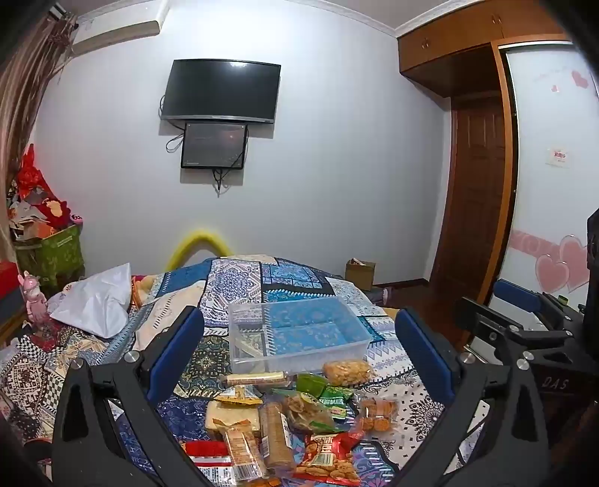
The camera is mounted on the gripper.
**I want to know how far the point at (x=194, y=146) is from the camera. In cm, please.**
roughly 116.6 centimeters

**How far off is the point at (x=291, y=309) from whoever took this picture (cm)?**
roughly 51.4 centimeters

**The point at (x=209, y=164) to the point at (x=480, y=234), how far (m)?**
roughly 2.139 meters

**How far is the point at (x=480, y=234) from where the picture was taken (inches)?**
roughly 60.3 inches

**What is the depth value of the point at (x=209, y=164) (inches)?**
roughly 48.3 inches

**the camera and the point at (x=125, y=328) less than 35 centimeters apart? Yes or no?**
no

